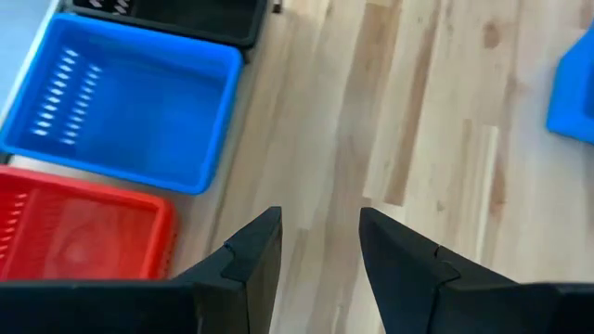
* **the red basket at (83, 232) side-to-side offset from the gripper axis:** left by 21 cm
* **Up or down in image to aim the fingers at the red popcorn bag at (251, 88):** not in the image
